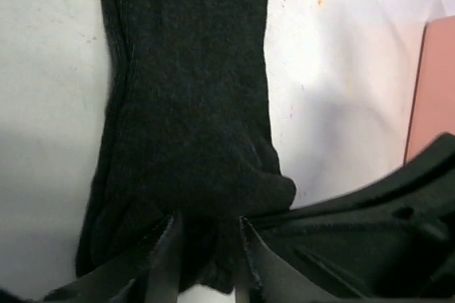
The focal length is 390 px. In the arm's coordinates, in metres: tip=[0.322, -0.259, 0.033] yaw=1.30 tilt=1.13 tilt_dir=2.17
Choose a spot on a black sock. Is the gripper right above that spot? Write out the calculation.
Black sock: pixel (186, 144)
Spot straight below the gripper: (182, 219)
Offset right in the image: about 0.004 m
Offset up in the image: about 0.029 m
Image right, in the arm's axes = (cos(yaw), sin(yaw)) = (cos(1.30), sin(1.30)) = (0.267, 0.964)
Image up, in the arm's axes = (-sin(yaw), cos(yaw)) = (-0.964, 0.267)
Move = offset right * image right + offset up * image up = 0.004 * (0.267, 0.964) + 0.029 * (-0.964, 0.267) = (-0.027, 0.012) m
Target = tip + move = (0.322, -0.259) + (-0.027, 0.012) = (0.295, -0.247) m
Length of the move = sqrt((-0.027)^2 + 0.012^2) = 0.030 m
Lined up (within 0.02 m)? 0.030 >= 0.02, so no
